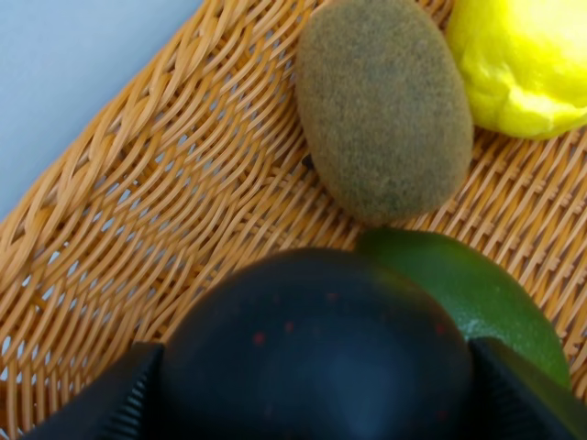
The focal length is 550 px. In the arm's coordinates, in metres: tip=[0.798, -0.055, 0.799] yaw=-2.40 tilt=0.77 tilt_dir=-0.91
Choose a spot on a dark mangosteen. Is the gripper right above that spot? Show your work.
Dark mangosteen: at (316, 344)
Going straight down, the gripper lands at: (313, 358)
Offset right in the picture ~ -0.004 m
Offset up in the picture ~ -0.003 m
Picture right, in the arm's axes = (cos(yaw), sin(yaw)) = (cos(-2.40), sin(-2.40)) = (-0.737, -0.675)
Picture up, in the arm's axes = (-sin(yaw), cos(yaw)) = (0.675, -0.737)
Move = offset right * picture right + offset up * picture up = -0.004 * (-0.737, -0.675) + (-0.003) * (0.675, -0.737) = (0.001, 0.005) m
Goal = tip + move = (0.798, -0.055) + (0.001, 0.005) = (0.799, -0.050) m
Length of the move = sqrt(0.001**2 + 0.005**2) = 0.005 m
Lined up (within 0.02 m)? 0.005 < 0.02, so yes
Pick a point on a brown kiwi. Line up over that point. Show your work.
Brown kiwi: at (384, 104)
Going straight down, the gripper lands at: (313, 358)
Offset right in the picture ~ 0.024 m
Offset up in the picture ~ 0.075 m
Picture right, in the arm's axes = (cos(yaw), sin(yaw)) = (cos(-2.40), sin(-2.40)) = (-0.737, -0.675)
Picture up, in the arm's axes = (-sin(yaw), cos(yaw)) = (0.675, -0.737)
Move = offset right * picture right + offset up * picture up = 0.024 * (-0.737, -0.675) + 0.075 * (0.675, -0.737) = (0.033, -0.071) m
Goal = tip + move = (0.798, -0.055) + (0.033, -0.071) = (0.831, -0.126) m
Length of the move = sqrt(0.033**2 + (-0.071)**2) = 0.078 m
Lined up before moving (within 0.02 m)? 0.078 >= 0.02, so no
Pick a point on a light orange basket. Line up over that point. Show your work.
Light orange basket: at (138, 230)
Going straight down, the gripper lands at: (313, 358)
Offset right in the picture ~ -0.052 m
Offset up in the picture ~ 0.047 m
Picture right, in the arm's axes = (cos(yaw), sin(yaw)) = (cos(-2.40), sin(-2.40)) = (-0.737, -0.675)
Picture up, in the arm's axes = (-sin(yaw), cos(yaw)) = (0.675, -0.737)
Move = offset right * picture right + offset up * picture up = -0.052 * (-0.737, -0.675) + 0.047 * (0.675, -0.737) = (0.070, 0.000) m
Goal = tip + move = (0.798, -0.055) + (0.070, 0.000) = (0.868, -0.055) m
Length of the move = sqrt(0.070**2 + 0.000**2) = 0.070 m
Lined up before moving (within 0.02 m)? 0.070 >= 0.02, so no
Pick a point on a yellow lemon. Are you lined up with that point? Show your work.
Yellow lemon: at (523, 64)
Going straight down, the gripper lands at: (313, 358)
Offset right in the picture ~ 0.068 m
Offset up in the picture ~ 0.090 m
Picture right, in the arm's axes = (cos(yaw), sin(yaw)) = (cos(-2.40), sin(-2.40)) = (-0.737, -0.675)
Picture up, in the arm's axes = (-sin(yaw), cos(yaw)) = (0.675, -0.737)
Move = offset right * picture right + offset up * picture up = 0.068 * (-0.737, -0.675) + 0.090 * (0.675, -0.737) = (0.011, -0.112) m
Goal = tip + move = (0.798, -0.055) + (0.011, -0.112) = (0.809, -0.167) m
Length of the move = sqrt(0.011**2 + (-0.112)**2) = 0.113 m
Lined up (within 0.02 m)? 0.113 >= 0.02, so no
